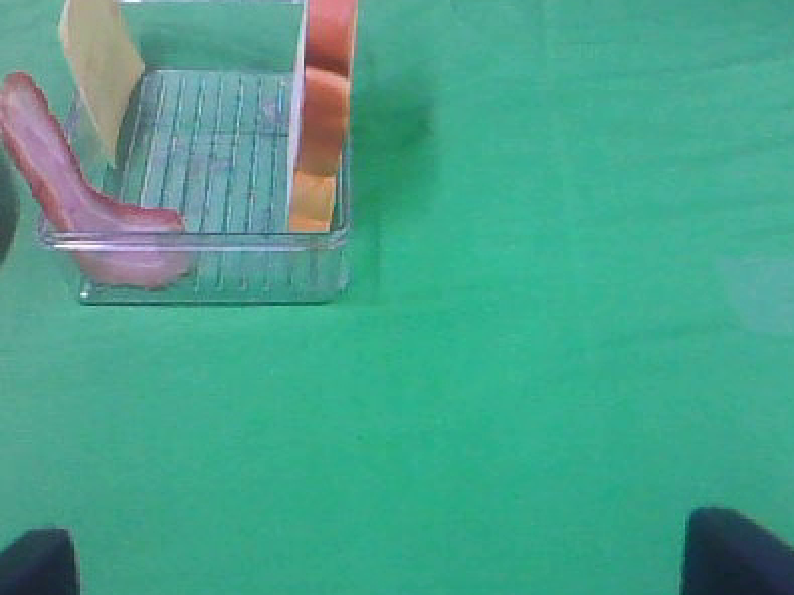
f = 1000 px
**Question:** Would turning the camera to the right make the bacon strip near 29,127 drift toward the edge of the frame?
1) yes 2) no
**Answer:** 1

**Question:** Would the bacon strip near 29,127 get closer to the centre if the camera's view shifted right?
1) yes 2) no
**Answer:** 2

